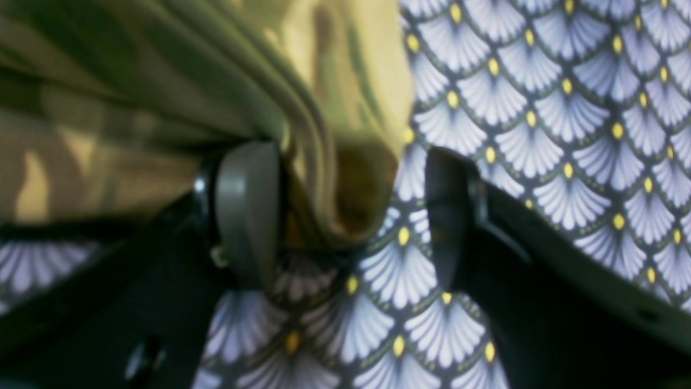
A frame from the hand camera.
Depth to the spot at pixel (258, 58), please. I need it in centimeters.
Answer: 10 centimeters
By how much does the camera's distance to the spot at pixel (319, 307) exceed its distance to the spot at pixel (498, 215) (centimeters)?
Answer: 4 centimeters
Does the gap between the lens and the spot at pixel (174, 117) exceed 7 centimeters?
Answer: yes
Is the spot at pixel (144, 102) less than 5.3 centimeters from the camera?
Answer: no
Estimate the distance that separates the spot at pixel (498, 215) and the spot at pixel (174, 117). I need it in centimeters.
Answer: 9 centimeters
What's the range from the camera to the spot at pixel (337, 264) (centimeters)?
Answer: 12 centimeters
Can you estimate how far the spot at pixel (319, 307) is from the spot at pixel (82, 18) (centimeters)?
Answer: 11 centimeters
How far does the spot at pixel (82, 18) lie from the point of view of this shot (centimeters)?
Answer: 9 centimeters
